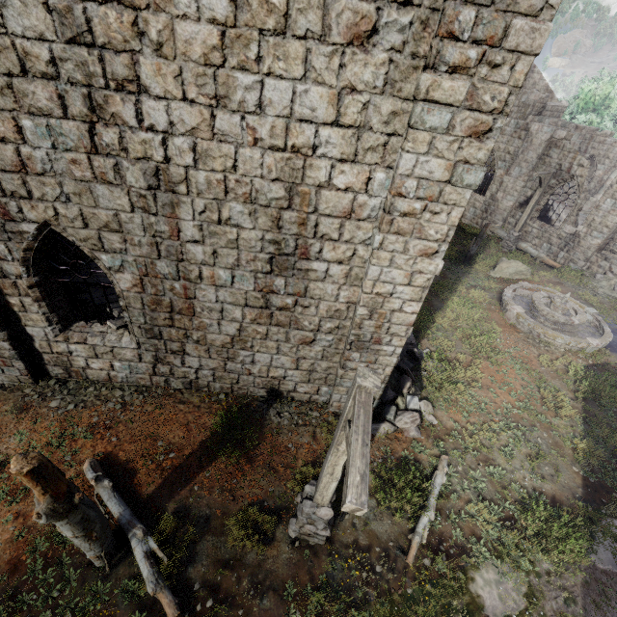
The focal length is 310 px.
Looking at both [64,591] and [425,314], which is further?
[425,314]

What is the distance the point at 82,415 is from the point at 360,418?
26.5 feet

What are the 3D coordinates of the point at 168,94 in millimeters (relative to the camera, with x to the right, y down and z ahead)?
(-2092, -3185, 4602)

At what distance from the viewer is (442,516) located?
6895 mm

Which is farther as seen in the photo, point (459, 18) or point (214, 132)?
point (214, 132)

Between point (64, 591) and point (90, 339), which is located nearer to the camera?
point (64, 591)

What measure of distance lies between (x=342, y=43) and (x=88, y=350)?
8746mm

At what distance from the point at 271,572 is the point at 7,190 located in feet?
28.2

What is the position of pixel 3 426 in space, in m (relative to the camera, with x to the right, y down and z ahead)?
(-7.49, 2.90, 7.57)

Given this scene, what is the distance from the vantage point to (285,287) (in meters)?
6.66

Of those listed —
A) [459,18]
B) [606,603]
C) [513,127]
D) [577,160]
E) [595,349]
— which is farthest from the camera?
[513,127]

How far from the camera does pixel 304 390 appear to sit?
876cm

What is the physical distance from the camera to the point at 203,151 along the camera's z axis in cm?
508

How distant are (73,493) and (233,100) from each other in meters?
6.00

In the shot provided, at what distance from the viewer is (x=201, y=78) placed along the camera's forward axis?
4.46m

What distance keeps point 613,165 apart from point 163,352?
121ft

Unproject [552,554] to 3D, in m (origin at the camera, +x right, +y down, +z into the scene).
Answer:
(5.10, 5.14, 6.44)

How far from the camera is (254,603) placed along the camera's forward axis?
5477 millimetres

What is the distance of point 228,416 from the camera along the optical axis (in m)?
8.33

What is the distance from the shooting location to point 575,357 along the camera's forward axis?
11.7 metres

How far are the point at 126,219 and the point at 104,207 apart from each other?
40cm

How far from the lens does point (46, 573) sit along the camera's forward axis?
221 inches

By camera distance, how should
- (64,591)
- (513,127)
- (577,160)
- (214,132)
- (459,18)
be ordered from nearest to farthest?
(459,18) → (214,132) → (64,591) → (577,160) → (513,127)
